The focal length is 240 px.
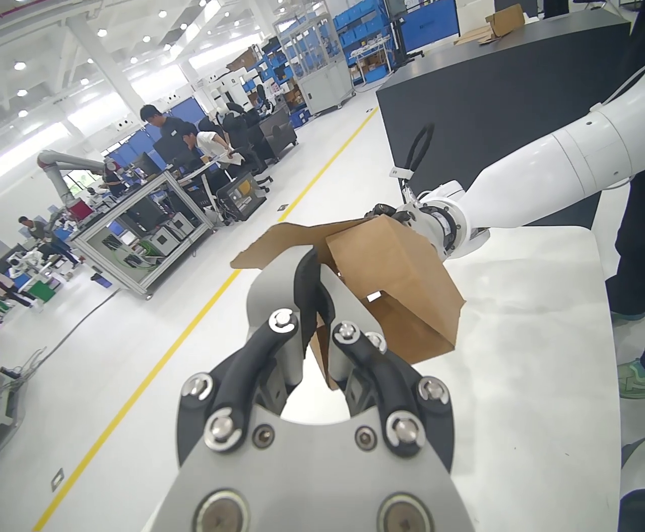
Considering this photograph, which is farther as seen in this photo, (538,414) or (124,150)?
(124,150)

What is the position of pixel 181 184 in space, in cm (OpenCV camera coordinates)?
(-168.7, -106.6, 299.8)

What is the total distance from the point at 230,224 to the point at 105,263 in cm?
138.2

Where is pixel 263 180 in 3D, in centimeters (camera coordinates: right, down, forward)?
(-76.3, -132.0, 357.5)

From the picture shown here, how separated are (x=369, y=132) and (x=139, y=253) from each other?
3306 millimetres

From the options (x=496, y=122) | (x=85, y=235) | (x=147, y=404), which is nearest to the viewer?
(x=496, y=122)

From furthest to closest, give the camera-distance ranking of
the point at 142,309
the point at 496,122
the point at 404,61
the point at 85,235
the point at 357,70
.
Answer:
1. the point at 357,70
2. the point at 404,61
3. the point at 142,309
4. the point at 85,235
5. the point at 496,122

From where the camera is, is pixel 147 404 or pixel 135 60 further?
pixel 135 60

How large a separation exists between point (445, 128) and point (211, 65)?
8.25 m

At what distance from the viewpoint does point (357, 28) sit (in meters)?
5.31

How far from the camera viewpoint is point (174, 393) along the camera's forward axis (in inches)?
59.73

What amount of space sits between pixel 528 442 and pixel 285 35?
23.906 feet

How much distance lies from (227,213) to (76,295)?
352.9 centimetres

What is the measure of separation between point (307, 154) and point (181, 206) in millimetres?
2027

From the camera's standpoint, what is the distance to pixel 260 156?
13.510ft

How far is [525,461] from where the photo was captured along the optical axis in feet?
0.84

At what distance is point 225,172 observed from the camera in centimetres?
302.3

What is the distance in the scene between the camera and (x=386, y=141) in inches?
110.95

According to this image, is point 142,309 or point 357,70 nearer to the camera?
point 142,309

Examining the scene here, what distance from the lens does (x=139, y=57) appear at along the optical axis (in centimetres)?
559.9

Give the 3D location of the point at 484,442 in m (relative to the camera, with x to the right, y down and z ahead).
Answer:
(0.217, 0.222, 0.289)

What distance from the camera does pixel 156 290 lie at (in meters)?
2.71

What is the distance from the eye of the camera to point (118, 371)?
1.95 metres
